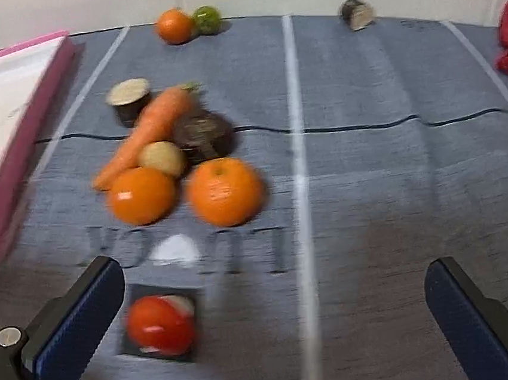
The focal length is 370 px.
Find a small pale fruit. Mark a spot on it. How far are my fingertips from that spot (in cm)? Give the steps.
Where the fingertips would meet: at (278, 252), depth: about 12.9 cm
Small pale fruit: at (161, 158), depth: about 21.9 cm
Forward = object depth - fingertip depth = 21.9 - 12.9 = 9.0 cm
Right of the fingertips: about -7.2 cm
Down from the fingertips: about -3.2 cm
Straight-line distance = sqrt(forward^2 + right^2 + down^2) = sqrt(9.0^2 + (-7.2)^2 + (-3.2)^2) = 12.0 cm
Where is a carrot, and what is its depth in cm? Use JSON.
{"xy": [147, 129], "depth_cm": 24.0}
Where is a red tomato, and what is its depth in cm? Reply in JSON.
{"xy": [161, 324], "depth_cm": 14.1}
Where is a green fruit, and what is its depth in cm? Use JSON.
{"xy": [206, 19], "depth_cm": 36.8}
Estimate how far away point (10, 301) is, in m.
0.163
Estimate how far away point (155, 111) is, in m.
0.248
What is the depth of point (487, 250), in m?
0.179
